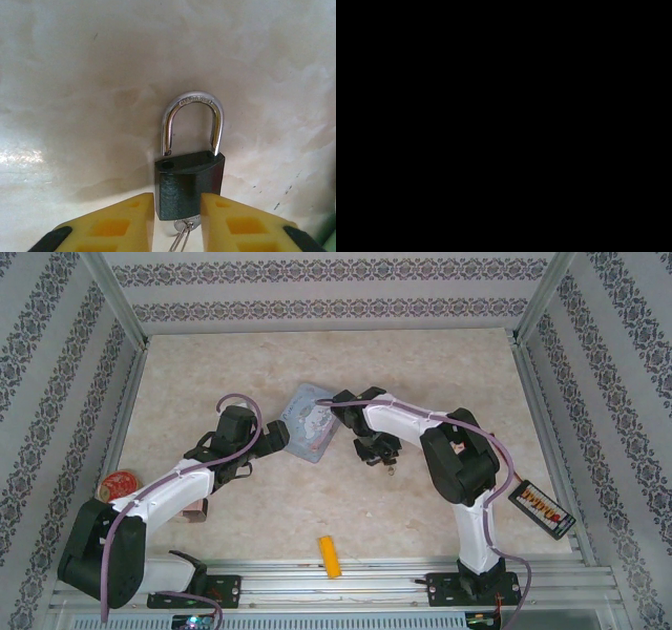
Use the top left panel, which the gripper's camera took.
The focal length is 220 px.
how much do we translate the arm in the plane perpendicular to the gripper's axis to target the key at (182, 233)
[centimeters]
0.3 centimetres right and 3.5 centimetres down in the gripper's own frame.

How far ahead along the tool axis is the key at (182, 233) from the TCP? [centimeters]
It's 1.2 centimetres.

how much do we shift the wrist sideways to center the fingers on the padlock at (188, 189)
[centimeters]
For the padlock at (188, 189): 0.4 centimetres right.

